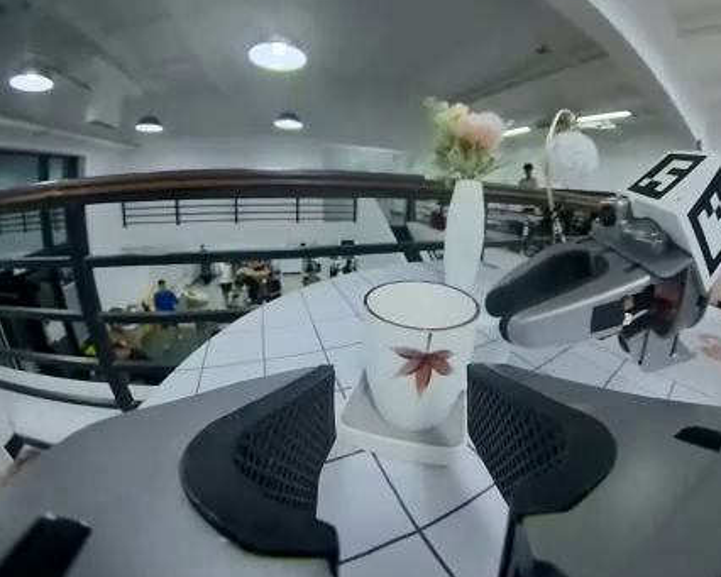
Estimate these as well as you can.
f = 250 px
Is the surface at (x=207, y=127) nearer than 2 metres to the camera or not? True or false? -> false
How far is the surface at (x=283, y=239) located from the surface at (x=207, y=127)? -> about 3.04 metres
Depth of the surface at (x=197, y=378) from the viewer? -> about 0.24 metres
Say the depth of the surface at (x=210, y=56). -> about 2.72 metres
